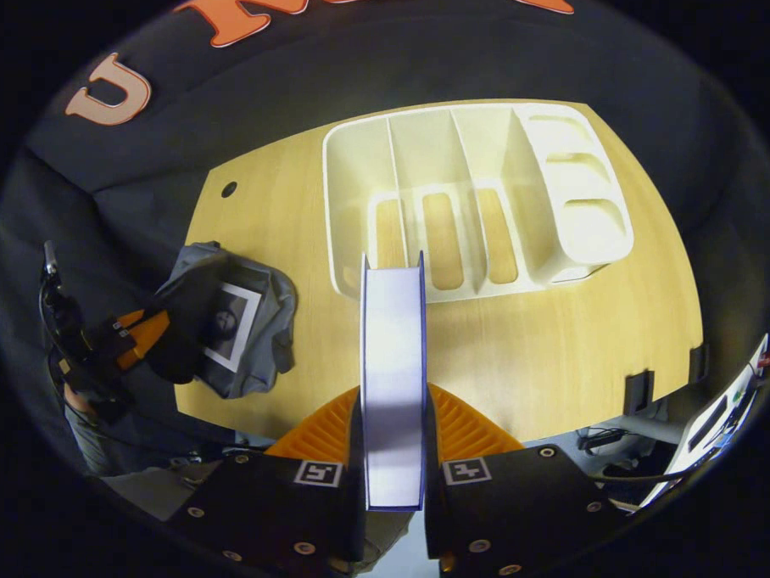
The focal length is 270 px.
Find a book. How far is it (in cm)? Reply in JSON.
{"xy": [393, 367], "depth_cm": 12.6}
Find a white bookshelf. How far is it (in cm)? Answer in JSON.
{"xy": [521, 130], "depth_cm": 25.8}
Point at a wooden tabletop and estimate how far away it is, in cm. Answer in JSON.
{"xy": [571, 351], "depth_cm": 31.7}
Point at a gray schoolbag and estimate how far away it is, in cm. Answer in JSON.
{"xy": [270, 308], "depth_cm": 41.0}
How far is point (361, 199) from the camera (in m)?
0.428
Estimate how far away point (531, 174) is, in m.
0.273
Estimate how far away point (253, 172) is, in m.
0.607
